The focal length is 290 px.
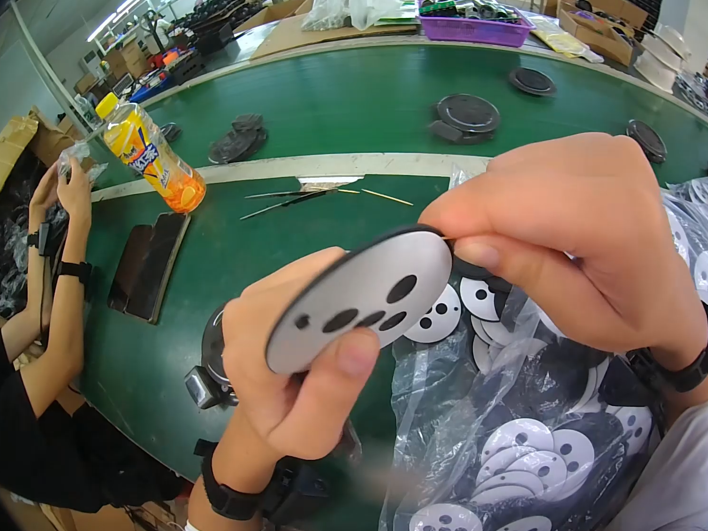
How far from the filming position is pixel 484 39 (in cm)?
45.4

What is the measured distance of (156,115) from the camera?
809mm

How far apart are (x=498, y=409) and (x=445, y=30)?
0.686m

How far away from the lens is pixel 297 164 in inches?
14.75

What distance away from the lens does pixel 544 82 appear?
36.3 centimetres

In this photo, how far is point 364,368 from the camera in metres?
0.086

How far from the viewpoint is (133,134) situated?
24.3cm

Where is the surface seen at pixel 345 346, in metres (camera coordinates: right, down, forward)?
(-0.003, 0.024, 0.084)

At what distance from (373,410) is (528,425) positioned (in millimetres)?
133

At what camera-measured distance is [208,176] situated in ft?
1.320

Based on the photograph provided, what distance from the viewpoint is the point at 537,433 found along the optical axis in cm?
17.2

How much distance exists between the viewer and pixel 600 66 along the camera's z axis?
387 millimetres

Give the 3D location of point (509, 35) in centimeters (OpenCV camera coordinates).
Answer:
(33.6, -50.9, 42.6)

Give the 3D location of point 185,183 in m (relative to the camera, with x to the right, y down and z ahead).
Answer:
(-0.237, -0.111, 0.348)
